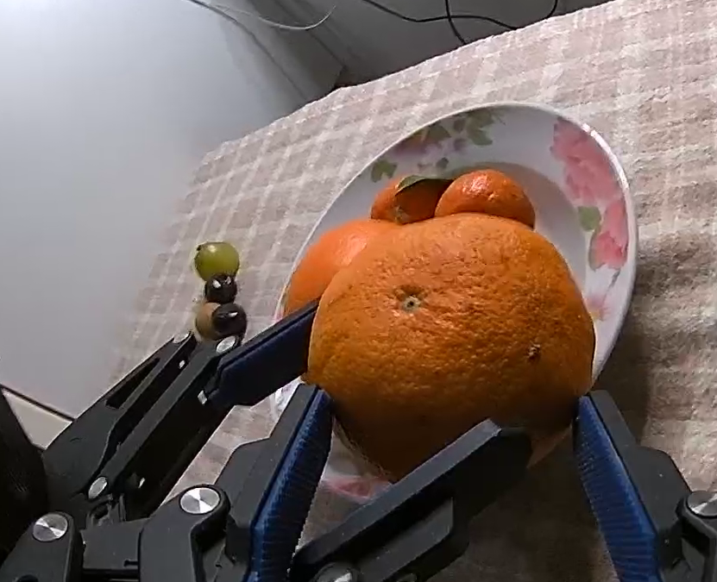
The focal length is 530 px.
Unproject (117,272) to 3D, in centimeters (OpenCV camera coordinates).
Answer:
(-27.6, -1.8, 56.2)

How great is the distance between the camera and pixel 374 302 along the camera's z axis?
0.125 meters

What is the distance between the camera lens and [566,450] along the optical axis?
0.165 m

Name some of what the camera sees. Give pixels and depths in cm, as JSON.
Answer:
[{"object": "floral plate", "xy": [582, 168], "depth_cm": 18.3}, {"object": "green grape", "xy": [217, 259], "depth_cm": 39.7}, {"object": "large orange", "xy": [453, 332], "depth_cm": 11.4}]

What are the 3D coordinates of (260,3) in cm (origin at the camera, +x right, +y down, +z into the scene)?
(-15.8, -41.2, 68.8)

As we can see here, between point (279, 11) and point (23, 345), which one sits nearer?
point (23, 345)

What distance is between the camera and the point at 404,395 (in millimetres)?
114

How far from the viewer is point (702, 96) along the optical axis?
0.610 feet

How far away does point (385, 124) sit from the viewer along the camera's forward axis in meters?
0.355

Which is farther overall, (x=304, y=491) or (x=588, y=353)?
(x=588, y=353)

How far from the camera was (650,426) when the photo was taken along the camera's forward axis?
0.148 metres

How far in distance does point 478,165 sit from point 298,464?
178mm

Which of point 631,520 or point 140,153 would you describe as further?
point 140,153

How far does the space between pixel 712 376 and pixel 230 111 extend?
2.146ft

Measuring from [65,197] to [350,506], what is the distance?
1.575 feet

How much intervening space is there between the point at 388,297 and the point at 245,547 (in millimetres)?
68

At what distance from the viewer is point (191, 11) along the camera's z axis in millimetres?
615

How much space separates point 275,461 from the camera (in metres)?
0.092
